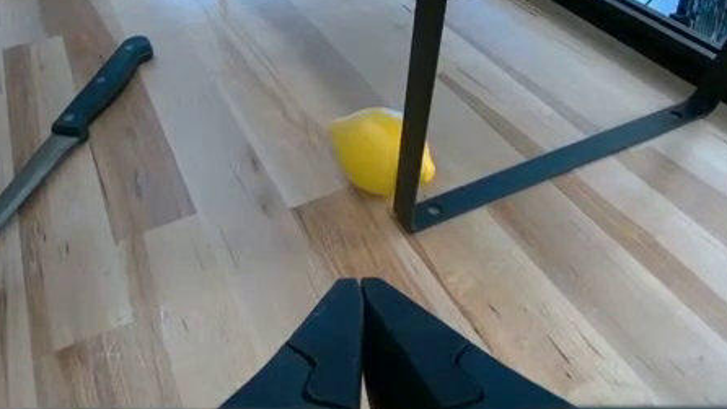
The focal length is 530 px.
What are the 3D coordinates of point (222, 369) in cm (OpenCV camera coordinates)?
(-5.9, 6.8, 21.5)

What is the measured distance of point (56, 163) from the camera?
0.290 m

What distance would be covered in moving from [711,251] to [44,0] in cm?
50.7

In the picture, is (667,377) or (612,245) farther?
(612,245)

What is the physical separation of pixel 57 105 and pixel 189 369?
221 millimetres

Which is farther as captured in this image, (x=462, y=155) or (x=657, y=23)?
(x=657, y=23)

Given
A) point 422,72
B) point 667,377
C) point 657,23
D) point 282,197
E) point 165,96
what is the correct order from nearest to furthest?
point 422,72 < point 667,377 < point 282,197 < point 165,96 < point 657,23

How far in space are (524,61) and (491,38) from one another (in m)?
0.035

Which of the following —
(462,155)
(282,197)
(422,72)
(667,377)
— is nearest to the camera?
(422,72)

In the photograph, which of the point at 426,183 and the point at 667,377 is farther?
the point at 426,183

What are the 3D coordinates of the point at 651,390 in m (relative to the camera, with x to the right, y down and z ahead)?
(0.113, 0.073, 0.218)

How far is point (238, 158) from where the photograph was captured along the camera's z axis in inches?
11.88

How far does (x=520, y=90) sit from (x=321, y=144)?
13.8 cm

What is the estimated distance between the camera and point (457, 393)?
6.2 cm

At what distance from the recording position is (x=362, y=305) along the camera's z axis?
0.090 m

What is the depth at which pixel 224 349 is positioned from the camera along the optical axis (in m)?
0.220

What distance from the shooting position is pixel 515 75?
364 mm

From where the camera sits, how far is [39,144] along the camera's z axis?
30.6 cm

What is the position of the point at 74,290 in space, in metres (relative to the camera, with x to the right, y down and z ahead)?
(-0.136, 0.040, 0.236)

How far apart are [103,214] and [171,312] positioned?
77mm

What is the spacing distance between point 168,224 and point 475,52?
9.58 inches

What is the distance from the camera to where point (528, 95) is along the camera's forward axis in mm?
350

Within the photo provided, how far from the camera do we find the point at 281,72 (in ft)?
1.185
